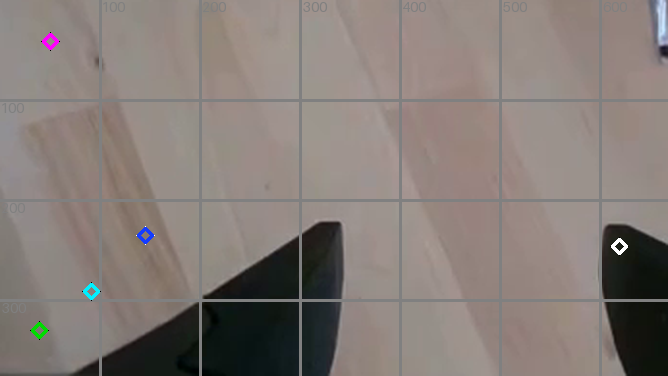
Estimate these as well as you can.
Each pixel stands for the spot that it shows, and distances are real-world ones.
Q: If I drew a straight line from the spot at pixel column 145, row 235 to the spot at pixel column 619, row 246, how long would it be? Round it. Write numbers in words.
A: seven inches
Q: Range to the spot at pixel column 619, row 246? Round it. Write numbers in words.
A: four inches
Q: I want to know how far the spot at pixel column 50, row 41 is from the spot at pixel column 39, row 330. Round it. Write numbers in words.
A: four inches
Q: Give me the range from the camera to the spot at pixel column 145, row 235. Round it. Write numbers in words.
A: ten inches
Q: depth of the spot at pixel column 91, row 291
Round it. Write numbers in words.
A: nine inches
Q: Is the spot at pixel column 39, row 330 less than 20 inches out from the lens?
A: yep
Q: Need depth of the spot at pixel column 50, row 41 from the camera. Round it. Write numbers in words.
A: ten inches
